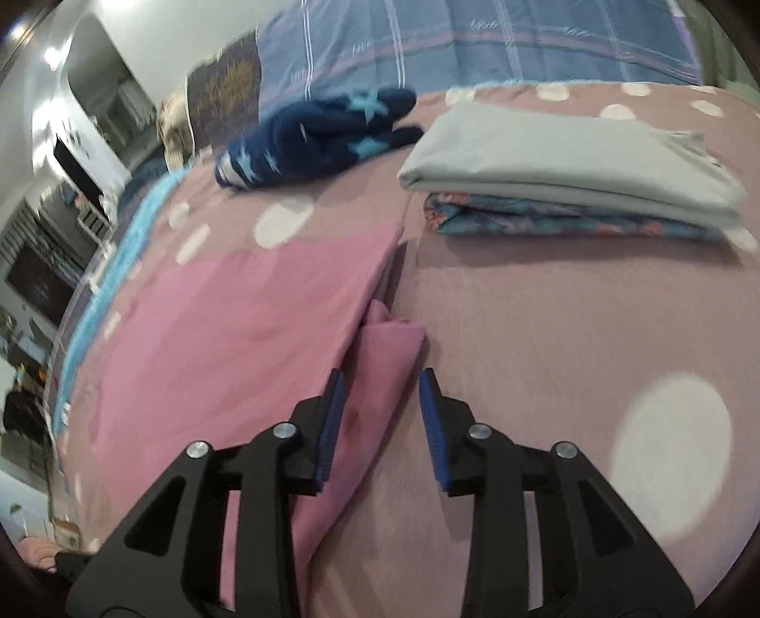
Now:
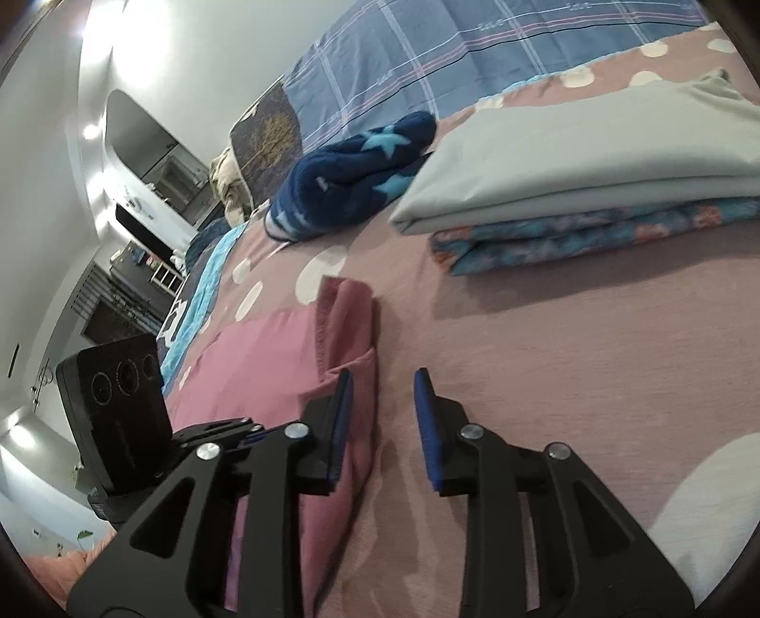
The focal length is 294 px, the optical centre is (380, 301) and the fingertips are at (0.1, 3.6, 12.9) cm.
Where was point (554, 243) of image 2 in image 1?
[532, 221]
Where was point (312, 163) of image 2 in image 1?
[300, 112]
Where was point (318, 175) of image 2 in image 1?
[302, 125]
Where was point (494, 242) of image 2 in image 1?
[481, 211]
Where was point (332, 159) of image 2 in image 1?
[318, 113]
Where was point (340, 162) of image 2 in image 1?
[324, 117]
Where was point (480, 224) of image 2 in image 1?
[478, 194]
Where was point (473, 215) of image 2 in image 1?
[473, 186]
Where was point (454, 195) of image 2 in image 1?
[463, 165]
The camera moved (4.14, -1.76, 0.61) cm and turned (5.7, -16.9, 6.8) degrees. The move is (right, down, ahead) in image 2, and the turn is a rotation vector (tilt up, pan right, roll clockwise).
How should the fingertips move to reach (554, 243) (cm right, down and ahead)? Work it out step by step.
Same point in image 1: (532, 221)
Lens distortion: significant, but it mostly cancels in the depth
Without the rotation = (532, 221) rotated by (-5.7, 16.9, -6.8) degrees = (647, 211)
Parallax in x = 647 - 554 = 93 px
Pixels from centre = 647 - 380 = 267 px
Depth = (focal length * move right - pixels from centre * move ahead) / parallax = (294 * 4.14 - 267 * 0.61) / 93 = (1217.16 - 162.87) / 93 = 1054.29 / 93 = 11.3 cm
Right of the camera: about 7.8 cm
Down from the camera: about -2.6 cm
From the fingertips = (right, down, depth) - fingertips = (7.8, -2.6, 11.3) - (0.1, 3.6, 12.9) = (7.7, -6.2, -1.6) cm
If I closed now, would that point be between the fingertips? no
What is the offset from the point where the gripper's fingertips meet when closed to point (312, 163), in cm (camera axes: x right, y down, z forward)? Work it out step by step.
Same point in image 1: (300, 112)
Lens distortion: too large to triangulate
Depth by eye: about 27.0 cm
Right of the camera: about -7.0 cm
Down from the camera: about -14.1 cm
From the fingertips = (right, down, depth) - fingertips = (-7.0, -14.1, 27.0) - (0.1, 3.6, 12.9) = (-7.1, -17.7, 14.1) cm
If I closed now, would that point be between the fingertips? no
